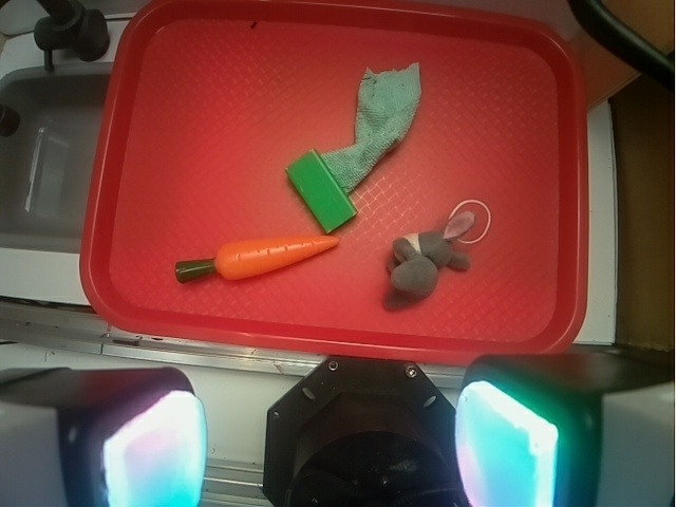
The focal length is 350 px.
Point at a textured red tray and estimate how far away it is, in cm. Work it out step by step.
Pixel: (506, 116)
Edge pixels: (98, 154), (586, 196)
Apparent size = √((586 − 98)² + (196 − 154)²) = 490 px
True size ≈ 41.1 cm
Distance from the camera = focal length × true size ÷ apparent size = 350 × 41.1 ÷ 490 = 29.4 cm
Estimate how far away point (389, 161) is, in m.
0.291
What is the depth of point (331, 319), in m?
0.283
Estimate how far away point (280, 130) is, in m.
0.294
